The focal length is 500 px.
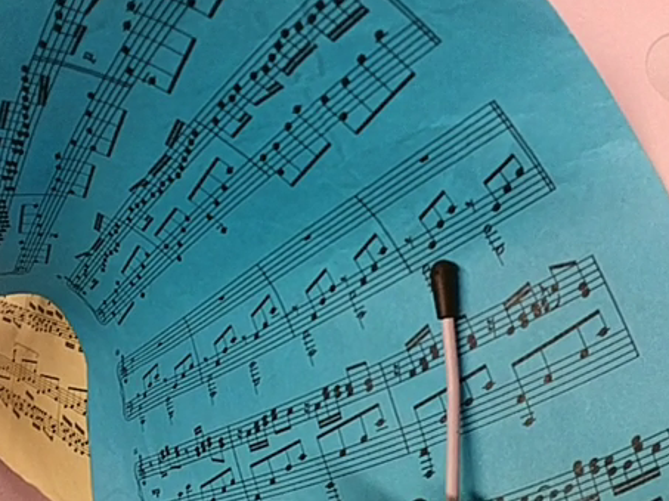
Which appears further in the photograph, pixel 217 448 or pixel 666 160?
pixel 217 448

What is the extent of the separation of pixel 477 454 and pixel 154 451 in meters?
0.115

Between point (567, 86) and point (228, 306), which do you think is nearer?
point (567, 86)

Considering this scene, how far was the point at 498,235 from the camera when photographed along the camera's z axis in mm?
103

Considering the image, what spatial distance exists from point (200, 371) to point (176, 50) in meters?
0.098

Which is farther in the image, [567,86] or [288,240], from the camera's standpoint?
[288,240]

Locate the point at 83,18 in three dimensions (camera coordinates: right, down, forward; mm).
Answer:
(-48, -44, 81)

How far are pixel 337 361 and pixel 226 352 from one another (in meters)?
0.039

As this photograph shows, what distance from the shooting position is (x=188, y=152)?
0.114 m

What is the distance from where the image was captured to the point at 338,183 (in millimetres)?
116

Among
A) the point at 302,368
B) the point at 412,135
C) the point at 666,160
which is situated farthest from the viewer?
the point at 302,368

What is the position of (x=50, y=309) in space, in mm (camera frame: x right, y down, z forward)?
(-137, 28, 215)

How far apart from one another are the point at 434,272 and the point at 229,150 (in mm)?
54

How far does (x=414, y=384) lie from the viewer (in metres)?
0.110

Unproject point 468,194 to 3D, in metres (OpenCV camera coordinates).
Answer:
(0.029, -0.012, 0.105)

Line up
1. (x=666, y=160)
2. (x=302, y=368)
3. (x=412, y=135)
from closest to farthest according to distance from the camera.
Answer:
(x=666, y=160), (x=412, y=135), (x=302, y=368)

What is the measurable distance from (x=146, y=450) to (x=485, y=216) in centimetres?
13.8

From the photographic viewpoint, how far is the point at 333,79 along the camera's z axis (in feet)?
0.318

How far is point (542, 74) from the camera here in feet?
0.291

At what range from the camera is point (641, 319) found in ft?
0.273

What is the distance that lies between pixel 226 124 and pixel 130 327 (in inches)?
3.86

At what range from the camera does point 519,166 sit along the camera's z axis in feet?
0.323

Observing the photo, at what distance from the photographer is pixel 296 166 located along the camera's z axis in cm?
11.4
